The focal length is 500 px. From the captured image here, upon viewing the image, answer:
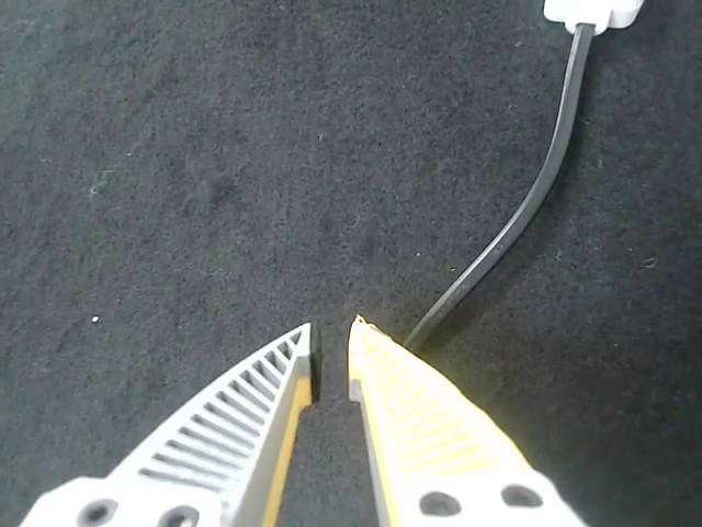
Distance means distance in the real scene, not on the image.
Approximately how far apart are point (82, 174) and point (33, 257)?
38 millimetres

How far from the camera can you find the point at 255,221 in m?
0.18

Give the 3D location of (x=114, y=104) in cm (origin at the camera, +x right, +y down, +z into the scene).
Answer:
(-9.2, -6.2, 20.5)

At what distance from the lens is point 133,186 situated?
192 mm

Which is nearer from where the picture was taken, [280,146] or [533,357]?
[533,357]

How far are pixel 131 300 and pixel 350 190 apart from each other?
0.290ft

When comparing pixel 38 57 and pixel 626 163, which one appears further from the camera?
pixel 38 57

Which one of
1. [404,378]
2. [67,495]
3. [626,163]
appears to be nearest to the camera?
[67,495]

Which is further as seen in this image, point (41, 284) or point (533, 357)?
point (41, 284)

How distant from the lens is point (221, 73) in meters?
0.20

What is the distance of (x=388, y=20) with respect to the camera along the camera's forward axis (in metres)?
0.18

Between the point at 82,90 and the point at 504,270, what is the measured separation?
0.18m

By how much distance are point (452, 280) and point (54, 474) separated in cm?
15.0

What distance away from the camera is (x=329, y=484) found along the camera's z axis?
0.489 feet

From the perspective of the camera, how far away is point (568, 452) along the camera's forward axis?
0.446ft

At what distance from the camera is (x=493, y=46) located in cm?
17.1

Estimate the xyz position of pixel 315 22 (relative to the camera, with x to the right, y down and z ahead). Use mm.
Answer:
(-9, -90, 191)

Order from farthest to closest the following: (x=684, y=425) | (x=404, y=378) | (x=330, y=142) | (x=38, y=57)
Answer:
(x=38, y=57) > (x=330, y=142) > (x=684, y=425) > (x=404, y=378)

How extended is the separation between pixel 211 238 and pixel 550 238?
11.3cm

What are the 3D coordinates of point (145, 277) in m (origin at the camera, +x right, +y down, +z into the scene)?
(-0.070, 0.007, 0.181)

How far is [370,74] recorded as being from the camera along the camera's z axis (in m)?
0.18

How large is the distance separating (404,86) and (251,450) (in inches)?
5.29

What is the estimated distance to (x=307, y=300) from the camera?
0.539 ft
